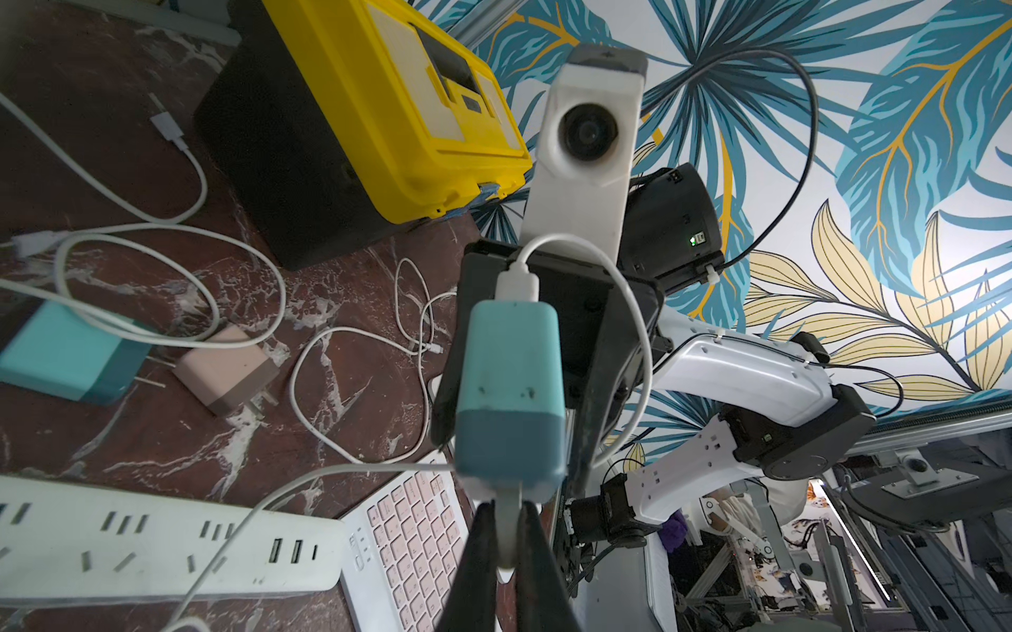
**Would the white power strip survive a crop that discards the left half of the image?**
No

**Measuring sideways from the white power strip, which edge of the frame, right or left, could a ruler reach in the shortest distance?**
Left

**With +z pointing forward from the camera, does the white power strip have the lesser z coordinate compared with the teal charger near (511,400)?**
No

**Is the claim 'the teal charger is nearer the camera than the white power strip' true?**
Yes

